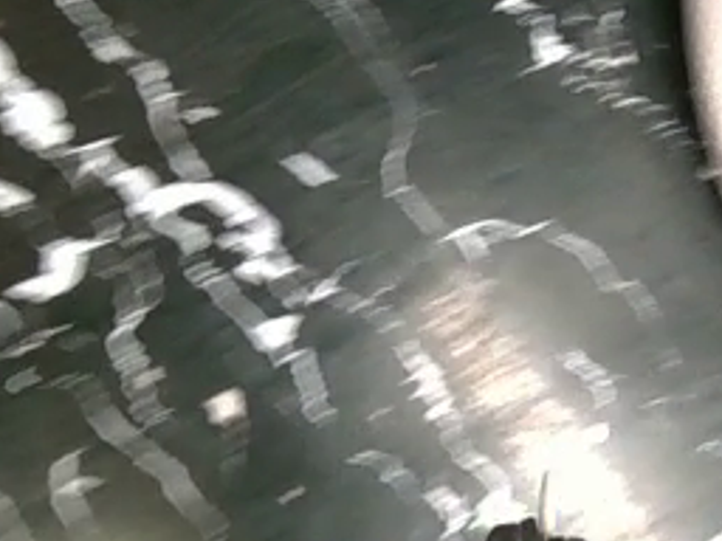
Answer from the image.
the surface at (514, 162) depth estimate: 27.7 cm
the surface at (531, 193) to the surface at (117, 209) dist: 9.8 cm
camera-to-surface at (717, 156) distance: 28.2 cm
